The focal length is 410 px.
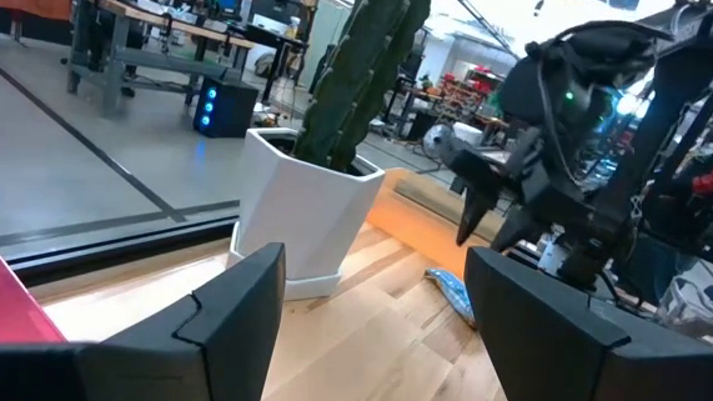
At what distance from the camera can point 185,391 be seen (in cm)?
5.3

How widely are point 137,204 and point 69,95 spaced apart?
1.815m

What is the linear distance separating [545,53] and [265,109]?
4.161 metres

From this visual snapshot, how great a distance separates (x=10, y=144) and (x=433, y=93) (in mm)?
4094

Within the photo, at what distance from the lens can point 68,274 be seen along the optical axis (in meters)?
0.319

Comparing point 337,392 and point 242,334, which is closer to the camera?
point 242,334

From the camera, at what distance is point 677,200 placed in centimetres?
151.1

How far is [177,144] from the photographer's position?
3.018m

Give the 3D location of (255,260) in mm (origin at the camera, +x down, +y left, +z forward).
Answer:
(14, 23, 92)

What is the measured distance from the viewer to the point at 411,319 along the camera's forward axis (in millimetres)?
452

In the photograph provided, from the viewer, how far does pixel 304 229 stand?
1.237 feet

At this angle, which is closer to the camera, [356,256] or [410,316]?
[410,316]

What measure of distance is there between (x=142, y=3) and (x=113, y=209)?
4.662 feet

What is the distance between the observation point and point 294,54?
443.6cm

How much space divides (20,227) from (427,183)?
1.691 m

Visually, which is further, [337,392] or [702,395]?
[337,392]

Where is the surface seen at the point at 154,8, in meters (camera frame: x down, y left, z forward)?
(-1.210, 1.274, 2.485)

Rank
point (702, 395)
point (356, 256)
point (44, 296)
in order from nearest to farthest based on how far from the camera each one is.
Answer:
point (702, 395) < point (44, 296) < point (356, 256)

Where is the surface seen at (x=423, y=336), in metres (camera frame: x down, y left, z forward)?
(0.144, -0.071, 0.430)

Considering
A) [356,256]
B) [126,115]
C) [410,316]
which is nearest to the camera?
[410,316]

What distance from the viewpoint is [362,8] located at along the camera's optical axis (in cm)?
33.6

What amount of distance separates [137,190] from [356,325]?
2.149m

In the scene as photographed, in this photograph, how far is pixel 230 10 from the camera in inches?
131.48
